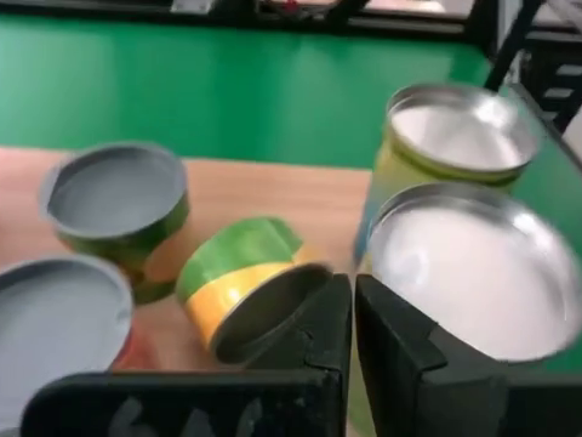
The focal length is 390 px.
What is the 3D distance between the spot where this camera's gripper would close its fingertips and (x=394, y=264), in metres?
0.020

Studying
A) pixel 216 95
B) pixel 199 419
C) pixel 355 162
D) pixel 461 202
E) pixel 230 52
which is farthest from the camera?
pixel 230 52

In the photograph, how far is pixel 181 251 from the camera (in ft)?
0.675

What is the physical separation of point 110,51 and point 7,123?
0.162 m

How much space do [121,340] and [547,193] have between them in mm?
378

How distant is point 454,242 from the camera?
0.129 meters

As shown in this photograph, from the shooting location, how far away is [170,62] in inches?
18.73

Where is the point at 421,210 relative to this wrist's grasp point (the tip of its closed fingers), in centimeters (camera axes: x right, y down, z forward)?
(2.9, -2.3, 2.8)

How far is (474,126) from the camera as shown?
0.176 m

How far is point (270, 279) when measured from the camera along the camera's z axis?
0.148 meters

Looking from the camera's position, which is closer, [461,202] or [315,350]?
[315,350]

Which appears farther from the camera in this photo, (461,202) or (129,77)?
(129,77)

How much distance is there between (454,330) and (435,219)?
4.3 cm

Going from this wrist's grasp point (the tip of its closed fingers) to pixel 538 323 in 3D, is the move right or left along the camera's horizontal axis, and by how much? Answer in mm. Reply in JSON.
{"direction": "right", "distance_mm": 55}

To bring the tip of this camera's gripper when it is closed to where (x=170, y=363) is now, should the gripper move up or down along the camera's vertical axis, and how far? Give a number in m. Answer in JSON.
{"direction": "down", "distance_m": 0.049}

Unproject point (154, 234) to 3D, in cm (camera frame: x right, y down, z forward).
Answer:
(-6.1, 0.7, 18.1)

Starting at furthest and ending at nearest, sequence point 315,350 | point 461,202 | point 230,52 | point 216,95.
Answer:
point 230,52
point 216,95
point 461,202
point 315,350

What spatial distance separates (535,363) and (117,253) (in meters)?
0.163

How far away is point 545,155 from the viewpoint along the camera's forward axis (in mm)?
397

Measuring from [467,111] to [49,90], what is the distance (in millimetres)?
416

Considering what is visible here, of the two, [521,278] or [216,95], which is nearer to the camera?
[521,278]

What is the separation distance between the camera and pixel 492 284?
4.65 inches

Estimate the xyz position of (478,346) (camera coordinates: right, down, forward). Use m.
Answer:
(0.051, 0.035, 0.103)

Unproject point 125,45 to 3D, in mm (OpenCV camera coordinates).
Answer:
(-203, -213, 498)

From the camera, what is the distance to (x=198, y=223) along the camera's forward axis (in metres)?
0.250

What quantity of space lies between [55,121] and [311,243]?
0.293 m

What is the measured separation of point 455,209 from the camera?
0.139 metres
